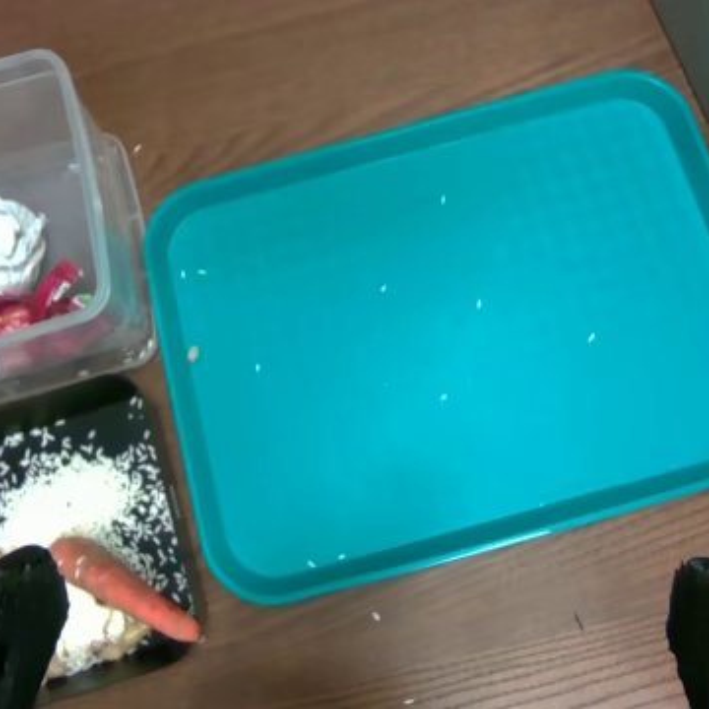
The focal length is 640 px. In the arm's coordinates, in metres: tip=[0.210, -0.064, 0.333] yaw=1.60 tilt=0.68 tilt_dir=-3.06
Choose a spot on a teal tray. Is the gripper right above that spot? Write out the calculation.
Teal tray: at (465, 304)
Where the gripper would land: (387, 519)
Error right in the picture ≈ 0.055 m
Error up in the picture ≈ 0.148 m
Picture right, in the arm's axes = (cos(yaw), sin(yaw)) = (cos(1.60), sin(1.60)) = (-0.029, 1.000)
Picture up, in the arm's axes = (-sin(yaw), cos(yaw)) = (-1.000, -0.029)
Move = error right * picture right + error up * picture up = 0.055 * (-0.029, 1.000) + 0.148 * (-1.000, -0.029) = (-0.150, 0.051) m
Target = tip + move = (0.210, -0.064) + (-0.150, 0.051) = (0.060, -0.013) m
Length of the move = sqrt((-0.150)^2 + 0.051^2) = 0.158 m
Lined up (within 0.02 m)? 0.158 >= 0.02, so no
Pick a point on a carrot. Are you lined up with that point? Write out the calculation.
Carrot: at (87, 568)
Where the gripper would land: (387, 519)
Error right in the picture ≈ -0.188 m
Error up in the picture ≈ -0.033 m
Picture right, in the arm's axes = (cos(yaw), sin(yaw)) = (cos(1.60), sin(1.60)) = (-0.029, 1.000)
Picture up, in the arm's axes = (-sin(yaw), cos(yaw)) = (-1.000, -0.029)
Move = error right * picture right + error up * picture up = -0.188 * (-0.029, 1.000) + (-0.033) * (-1.000, -0.029) = (0.038, -0.187) m
Target = tip + move = (0.210, -0.064) + (0.038, -0.187) = (0.248, -0.251) m
Length of the move = sqrt(0.038^2 + (-0.187)^2) = 0.191 m
Lined up (within 0.02 m)? 0.191 >= 0.02, so no
